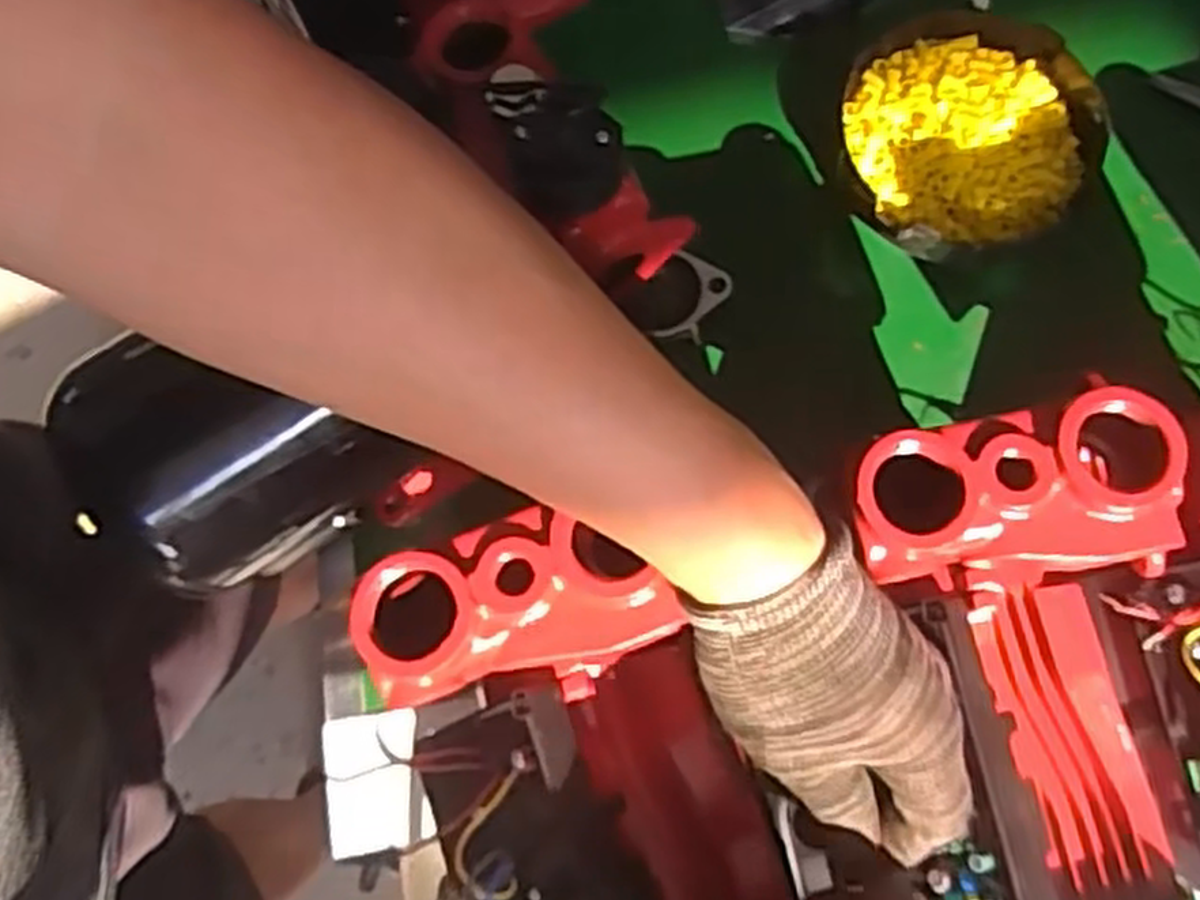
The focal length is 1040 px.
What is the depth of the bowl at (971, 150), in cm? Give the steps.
Edge pixels: (838, 130), (1107, 130)
True span ≈ 15.5 cm
Apparent span = 1107 - 838 = 269 px
Depth = focal length × true span / apparent span = 1040 × 15.5 / 269 = 59.9 cm
